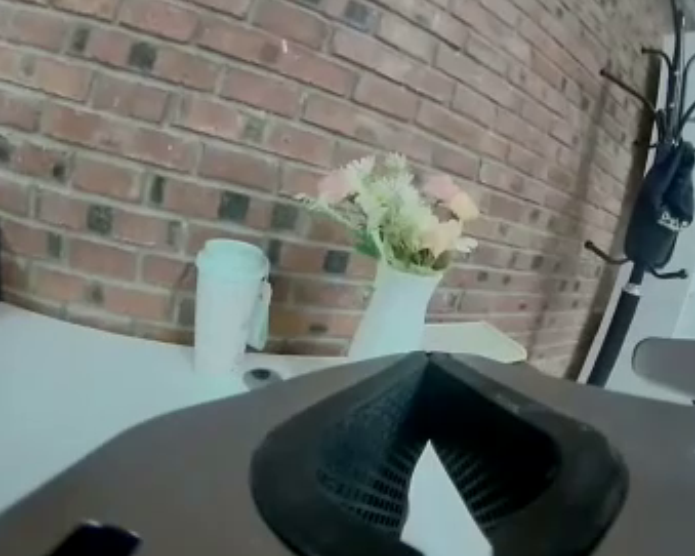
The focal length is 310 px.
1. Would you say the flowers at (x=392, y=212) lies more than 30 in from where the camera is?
no
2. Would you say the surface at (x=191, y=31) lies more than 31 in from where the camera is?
no
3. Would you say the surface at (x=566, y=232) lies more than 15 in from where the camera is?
yes
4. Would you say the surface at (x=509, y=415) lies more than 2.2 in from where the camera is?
yes
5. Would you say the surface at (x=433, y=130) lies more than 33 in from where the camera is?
no
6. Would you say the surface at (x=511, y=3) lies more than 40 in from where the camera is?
no
